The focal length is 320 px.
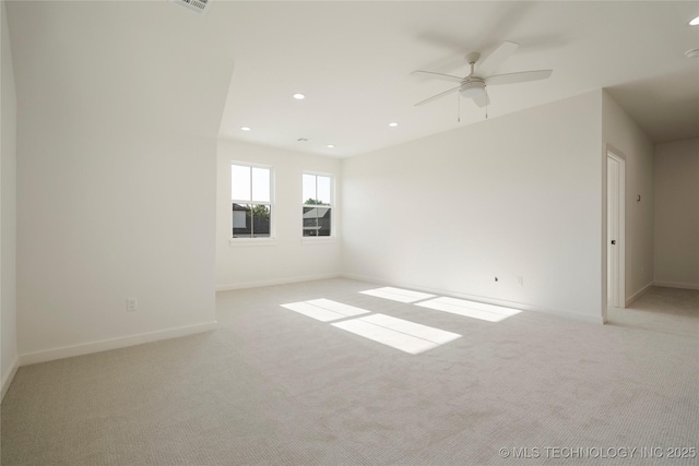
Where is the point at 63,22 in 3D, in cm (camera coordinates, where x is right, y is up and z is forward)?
(-211, 156, 238)

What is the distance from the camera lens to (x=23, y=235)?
8.91 ft

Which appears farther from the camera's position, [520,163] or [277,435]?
[520,163]

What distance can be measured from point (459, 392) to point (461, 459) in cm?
69

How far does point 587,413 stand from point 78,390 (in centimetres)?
343

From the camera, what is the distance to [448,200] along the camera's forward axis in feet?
18.0

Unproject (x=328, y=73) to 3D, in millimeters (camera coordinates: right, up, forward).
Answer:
(-225, 1686, 3416)

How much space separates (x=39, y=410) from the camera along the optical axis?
2.04 m

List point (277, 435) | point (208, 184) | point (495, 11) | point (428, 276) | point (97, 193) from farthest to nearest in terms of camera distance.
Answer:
1. point (428, 276)
2. point (208, 184)
3. point (97, 193)
4. point (495, 11)
5. point (277, 435)

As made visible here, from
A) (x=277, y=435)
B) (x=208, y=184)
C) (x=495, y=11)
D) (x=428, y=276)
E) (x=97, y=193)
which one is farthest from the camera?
(x=428, y=276)

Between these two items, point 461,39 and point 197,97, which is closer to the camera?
point 461,39

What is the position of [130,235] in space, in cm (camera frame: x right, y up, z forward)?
(-218, -2, 322)

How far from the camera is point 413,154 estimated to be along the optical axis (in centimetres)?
607

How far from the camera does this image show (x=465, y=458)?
161cm

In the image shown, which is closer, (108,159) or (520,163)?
(108,159)

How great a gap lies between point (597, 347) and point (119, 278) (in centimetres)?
466

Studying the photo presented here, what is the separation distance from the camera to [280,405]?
83.1 inches

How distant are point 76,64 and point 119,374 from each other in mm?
2567

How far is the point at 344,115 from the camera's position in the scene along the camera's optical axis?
4691 mm

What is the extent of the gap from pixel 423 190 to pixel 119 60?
462 centimetres

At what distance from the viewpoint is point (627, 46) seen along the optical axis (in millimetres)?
2895

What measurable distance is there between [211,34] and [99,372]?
2.91 meters

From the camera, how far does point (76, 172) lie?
2.95 meters
